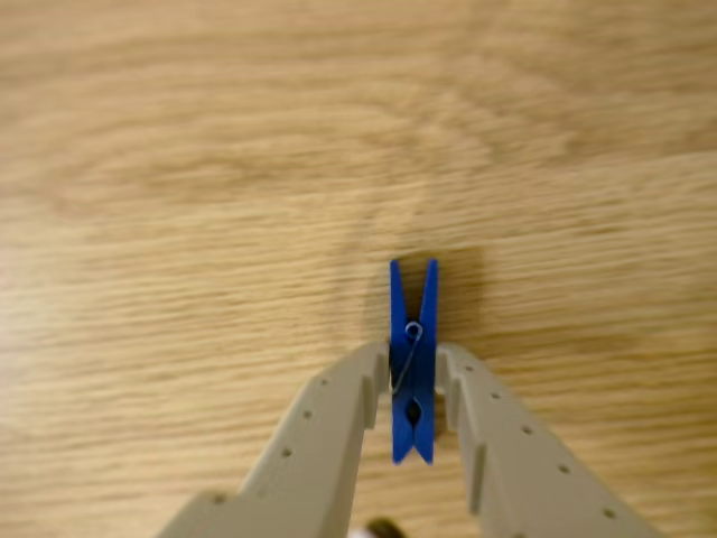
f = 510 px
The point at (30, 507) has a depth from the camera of 6 inches.
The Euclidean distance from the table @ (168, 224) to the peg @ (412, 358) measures 3 inches.
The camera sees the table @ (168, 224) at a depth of 5 inches.
